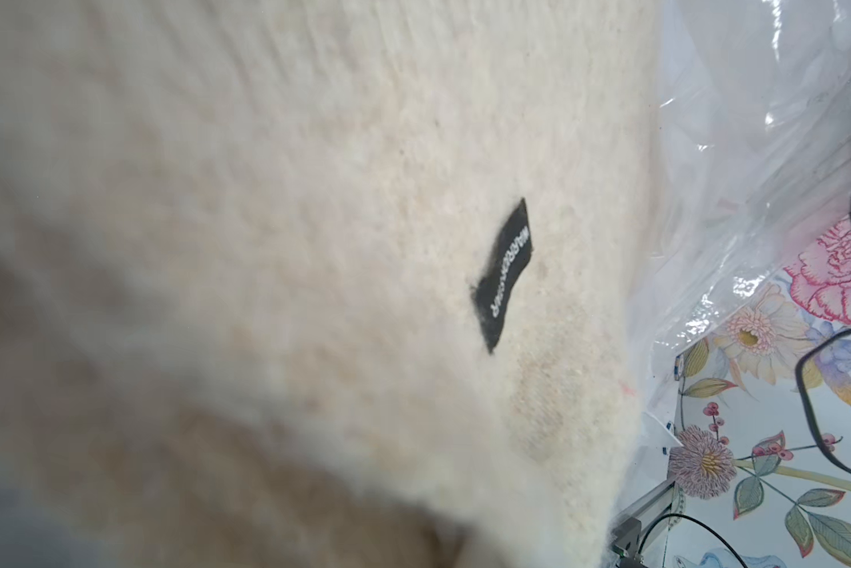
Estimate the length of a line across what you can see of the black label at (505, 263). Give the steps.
Physical size ≈ 4.1 cm
Opposite edges: (481, 329), (526, 210)
Size in pixels = sqrt((526 - 481)^2 + (329 - 210)^2) = 127 px
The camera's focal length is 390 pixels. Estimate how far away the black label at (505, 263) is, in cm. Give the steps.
Depth = focal length * physical size / size in pixels = 390 * 4.1 / 127 = 12.6 cm
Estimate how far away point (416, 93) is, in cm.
7.6
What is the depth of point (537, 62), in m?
0.112
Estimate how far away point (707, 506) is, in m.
0.547
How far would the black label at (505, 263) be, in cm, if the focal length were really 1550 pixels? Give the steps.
Depth = focal length * physical size / size in pixels = 1550 * 4.1 / 127 = 50.0 cm
